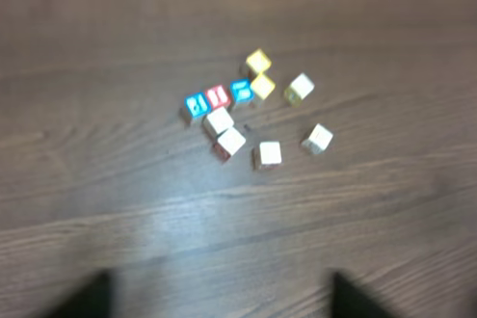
**If the gripper has to reach the yellow cube at x=256, y=66, which way should it move vertically in the image, up or down?**
up

**Should a helper move the blue-faced block at x=197, y=109 left or right, as seen here, to put it in line with the gripper?**
right

**Which way — left or right — should the gripper slide to line up with the yellow cube at x=256, y=66?**
right

**With respect to the red cube at x=218, y=96, what is the relative position of the yellow cube at x=256, y=66 along the camera's left/right, up/down and forward/back axes? Report lengths in cm.**
right 5.9; up 5.3; forward 2.5

